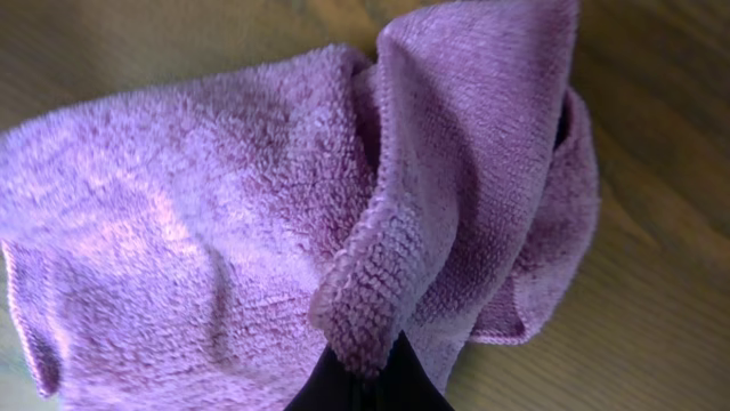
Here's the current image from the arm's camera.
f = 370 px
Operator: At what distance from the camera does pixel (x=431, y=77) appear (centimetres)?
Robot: 12.7 centimetres
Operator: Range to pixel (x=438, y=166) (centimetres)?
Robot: 12.3 centimetres
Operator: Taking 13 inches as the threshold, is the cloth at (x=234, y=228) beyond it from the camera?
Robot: No
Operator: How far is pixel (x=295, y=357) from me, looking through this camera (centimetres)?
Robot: 14.5 centimetres
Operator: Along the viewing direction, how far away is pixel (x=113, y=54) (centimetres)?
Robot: 14.7 centimetres
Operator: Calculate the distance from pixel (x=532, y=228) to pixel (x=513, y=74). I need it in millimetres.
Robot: 60 millimetres
